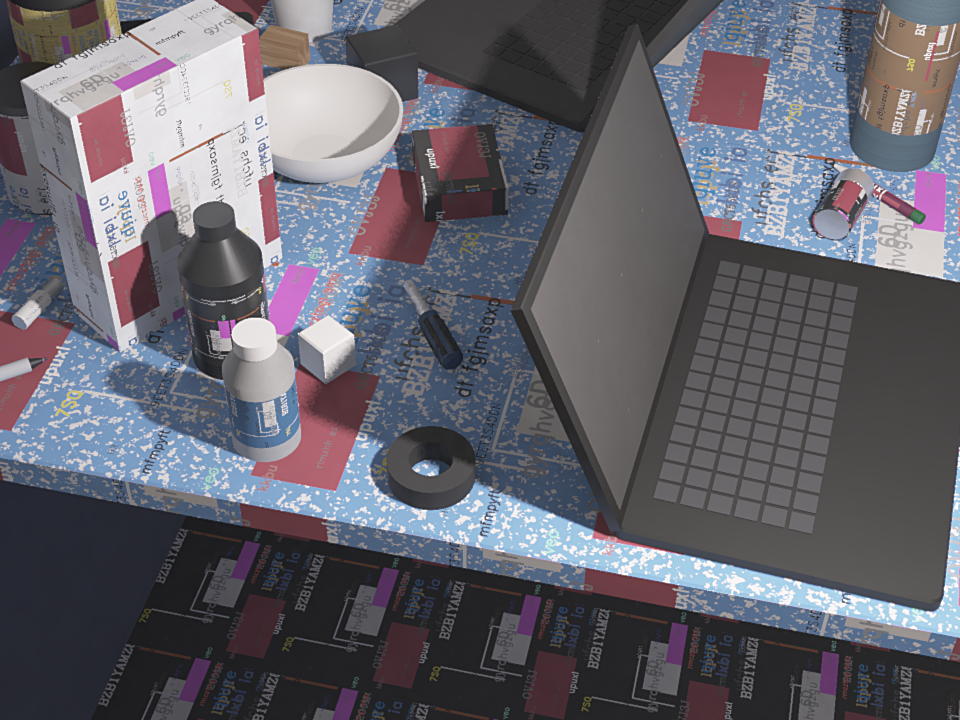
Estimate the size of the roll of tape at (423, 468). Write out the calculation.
Real size: about 6.1 cm
Edges: (387, 468), (474, 468)
Apparent size = 474 - 387 = 87 px
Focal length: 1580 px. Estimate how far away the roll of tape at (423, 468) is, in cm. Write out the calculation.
Distance = focal length * real size / apparent size = 1580 * 6.1 / 87 = 110.8 cm
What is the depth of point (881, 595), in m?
1.053
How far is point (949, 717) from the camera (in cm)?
207.5
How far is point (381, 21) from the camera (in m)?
1.551
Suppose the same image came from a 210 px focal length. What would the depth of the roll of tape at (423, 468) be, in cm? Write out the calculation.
Distance = focal length * real size / apparent size = 210 * 6.1 / 87 = 14.7 cm
